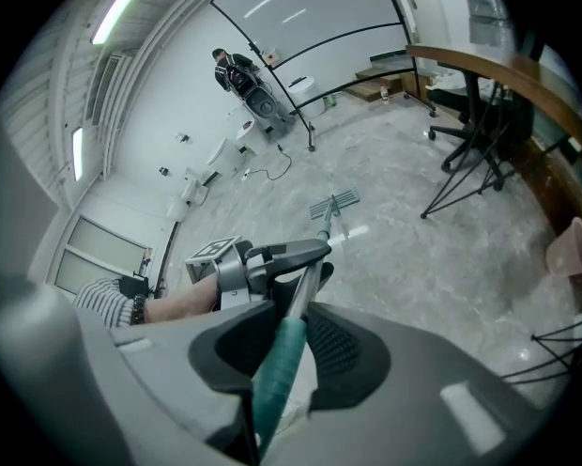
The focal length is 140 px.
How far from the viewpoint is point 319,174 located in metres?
1.14

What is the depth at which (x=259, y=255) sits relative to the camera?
0.556ft

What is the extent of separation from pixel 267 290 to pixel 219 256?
70mm

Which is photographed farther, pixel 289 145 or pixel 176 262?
pixel 176 262

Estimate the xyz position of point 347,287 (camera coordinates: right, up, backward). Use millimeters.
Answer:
(298, -284, -691)

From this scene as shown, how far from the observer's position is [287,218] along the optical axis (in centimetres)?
113.9

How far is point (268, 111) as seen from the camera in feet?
5.25

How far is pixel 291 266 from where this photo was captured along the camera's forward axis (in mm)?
161

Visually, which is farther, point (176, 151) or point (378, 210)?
point (176, 151)

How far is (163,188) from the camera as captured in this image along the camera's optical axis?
290.4 cm

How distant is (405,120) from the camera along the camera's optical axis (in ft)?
2.82

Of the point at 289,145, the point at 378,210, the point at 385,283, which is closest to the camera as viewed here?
the point at 385,283

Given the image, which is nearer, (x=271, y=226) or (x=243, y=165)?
(x=271, y=226)

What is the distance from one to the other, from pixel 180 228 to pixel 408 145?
448.3cm

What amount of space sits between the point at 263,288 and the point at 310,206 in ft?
3.13

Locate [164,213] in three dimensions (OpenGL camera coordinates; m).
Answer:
(-3.506, 0.527, -3.155)

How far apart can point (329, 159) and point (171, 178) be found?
3.75 meters

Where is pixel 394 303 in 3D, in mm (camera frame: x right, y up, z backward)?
(481, -330, -535)

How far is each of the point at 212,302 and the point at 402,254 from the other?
0.79 m

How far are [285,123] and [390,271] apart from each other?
248.9cm

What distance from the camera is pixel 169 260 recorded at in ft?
9.45

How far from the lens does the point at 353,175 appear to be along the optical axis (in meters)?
0.95

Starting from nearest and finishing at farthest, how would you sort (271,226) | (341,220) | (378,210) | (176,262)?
1. (378,210)
2. (341,220)
3. (271,226)
4. (176,262)
